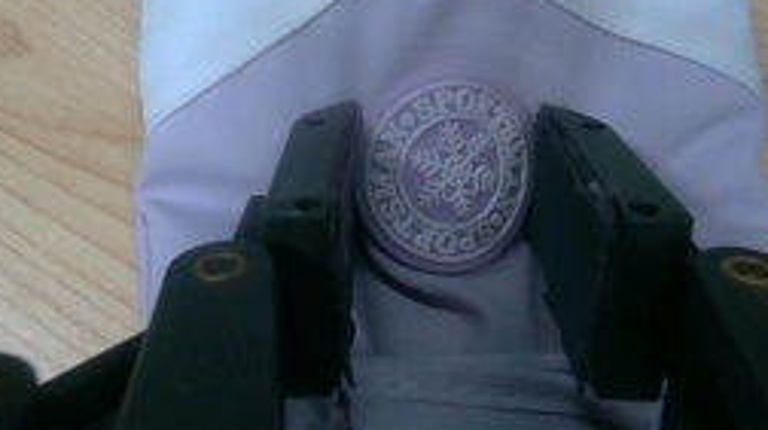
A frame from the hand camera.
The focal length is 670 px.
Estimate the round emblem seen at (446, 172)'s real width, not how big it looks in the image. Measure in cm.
Around 2.4 centimeters
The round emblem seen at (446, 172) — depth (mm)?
Around 97 millimeters
